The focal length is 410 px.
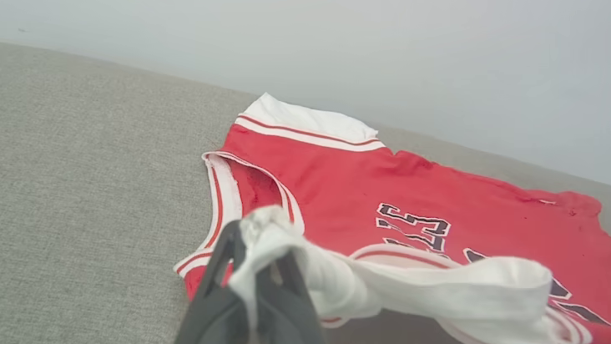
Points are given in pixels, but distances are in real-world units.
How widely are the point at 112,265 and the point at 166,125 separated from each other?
7.11 inches

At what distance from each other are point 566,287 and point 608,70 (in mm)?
534

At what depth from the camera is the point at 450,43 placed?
68.4 cm

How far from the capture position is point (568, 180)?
23.32 inches

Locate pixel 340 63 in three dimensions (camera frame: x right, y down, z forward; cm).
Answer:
(5.5, -17.7, 69.2)

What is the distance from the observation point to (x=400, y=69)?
0.706m

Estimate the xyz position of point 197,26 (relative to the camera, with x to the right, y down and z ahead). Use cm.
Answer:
(-17.0, -22.8, 64.5)

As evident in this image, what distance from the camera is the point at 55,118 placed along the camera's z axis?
14.27 inches

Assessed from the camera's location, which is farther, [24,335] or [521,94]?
[521,94]

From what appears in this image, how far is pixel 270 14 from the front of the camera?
0.640m

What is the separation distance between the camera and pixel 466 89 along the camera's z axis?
736 mm

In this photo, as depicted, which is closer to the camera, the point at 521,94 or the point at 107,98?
the point at 107,98

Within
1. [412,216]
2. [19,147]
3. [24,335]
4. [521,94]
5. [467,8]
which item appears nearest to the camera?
[24,335]

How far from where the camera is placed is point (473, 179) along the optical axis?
477 mm

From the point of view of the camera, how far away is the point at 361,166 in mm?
426

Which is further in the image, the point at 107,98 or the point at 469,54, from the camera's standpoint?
the point at 469,54

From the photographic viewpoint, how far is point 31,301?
22.4 cm

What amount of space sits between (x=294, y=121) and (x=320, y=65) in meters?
0.269

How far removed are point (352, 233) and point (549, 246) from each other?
0.216 m

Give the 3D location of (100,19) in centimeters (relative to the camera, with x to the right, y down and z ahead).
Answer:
(-32.1, -24.0, 63.2)

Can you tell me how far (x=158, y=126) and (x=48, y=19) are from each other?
1.315ft

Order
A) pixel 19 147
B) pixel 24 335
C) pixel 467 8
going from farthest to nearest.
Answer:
pixel 467 8 → pixel 19 147 → pixel 24 335

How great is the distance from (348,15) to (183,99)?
1.032ft
